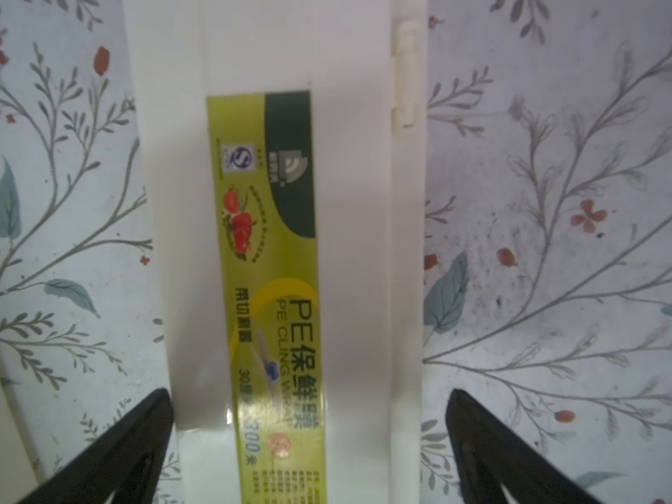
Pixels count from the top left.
(1) Check: the yellow-green label at <261, 145> lies to the left of the end effector? Return a boolean.
Solution: true
(2) In the robot's wrist image, does the tool tip move up or down to aim at the yellow-green label at <261, 145>?
Solution: up
(3) How much more forward travel do the fingers need to be level with the yellow-green label at <261, 145> in centimetres?
Solution: 2.3 centimeters
